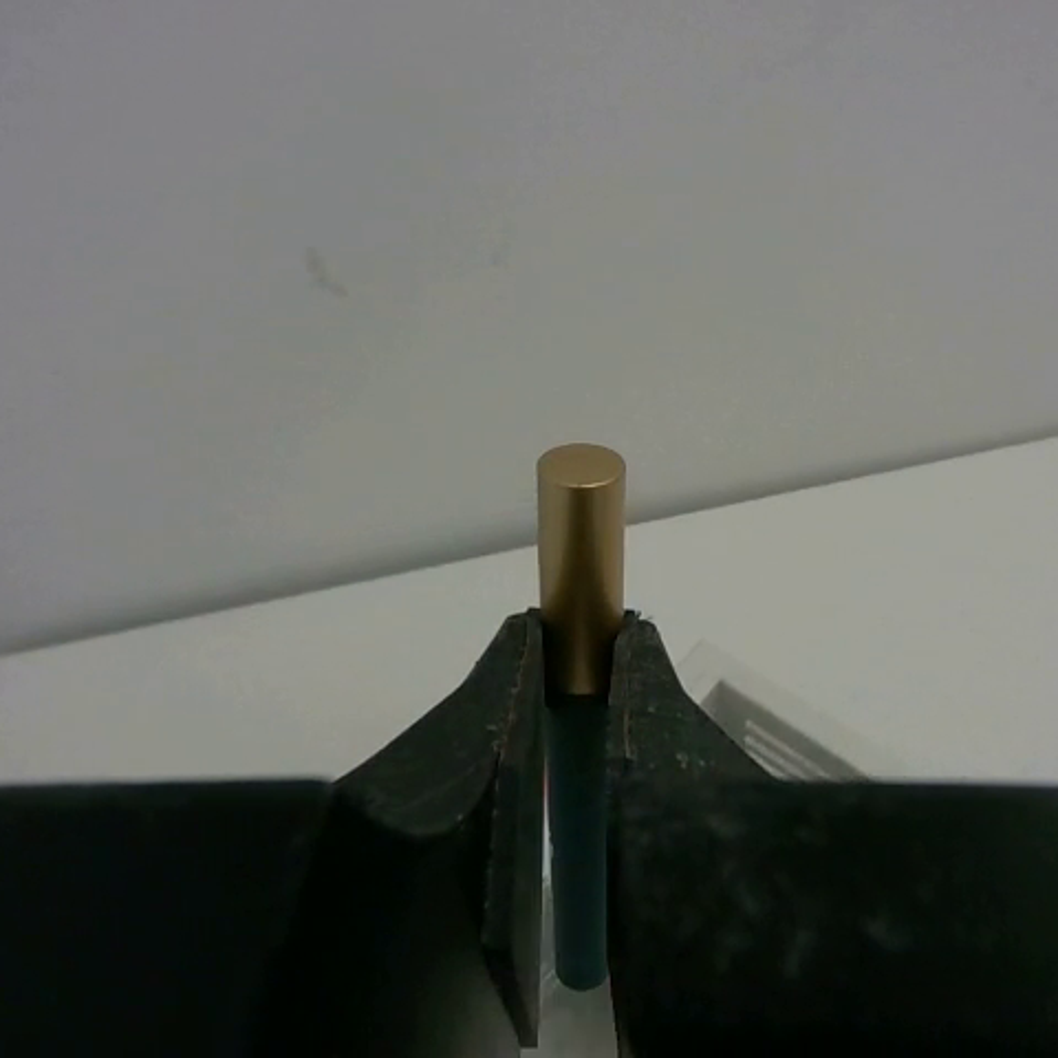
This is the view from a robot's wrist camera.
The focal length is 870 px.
Judging by the image, how wide do you think the gold cap at x=580, y=474 is?
0.5 inches

Tell me the actual length of the gold cap at x=580, y=474.
1.5 inches

What distance is the gold cap at x=580, y=474 from the camera at?
4.8 inches

